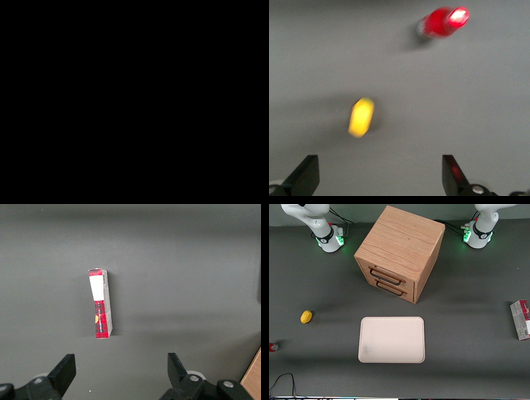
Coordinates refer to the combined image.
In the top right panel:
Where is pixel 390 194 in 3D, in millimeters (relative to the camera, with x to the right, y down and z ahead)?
(-24, 239, 529)

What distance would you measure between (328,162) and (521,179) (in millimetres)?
490

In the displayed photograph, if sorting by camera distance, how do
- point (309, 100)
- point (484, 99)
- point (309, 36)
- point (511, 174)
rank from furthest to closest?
point (511, 174) > point (484, 99) > point (309, 100) > point (309, 36)

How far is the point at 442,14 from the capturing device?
316 mm

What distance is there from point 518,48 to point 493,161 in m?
0.28

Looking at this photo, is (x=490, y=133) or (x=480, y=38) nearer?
(x=480, y=38)

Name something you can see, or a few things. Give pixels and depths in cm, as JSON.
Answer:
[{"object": "bottle", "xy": [441, 23], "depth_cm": 31.5}]

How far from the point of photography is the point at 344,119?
0.47 meters

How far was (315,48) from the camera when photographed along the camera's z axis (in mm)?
425

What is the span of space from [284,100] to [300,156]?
135mm

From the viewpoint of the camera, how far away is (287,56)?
421mm

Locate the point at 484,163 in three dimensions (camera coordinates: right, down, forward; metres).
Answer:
(0.212, 0.163, 0.539)

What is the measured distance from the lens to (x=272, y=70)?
424mm

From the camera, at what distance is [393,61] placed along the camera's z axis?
451 mm

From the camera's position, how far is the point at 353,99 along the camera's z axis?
46.1cm

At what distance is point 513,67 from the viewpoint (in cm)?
48.7

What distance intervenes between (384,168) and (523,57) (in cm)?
41.5

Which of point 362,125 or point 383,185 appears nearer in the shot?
point 362,125
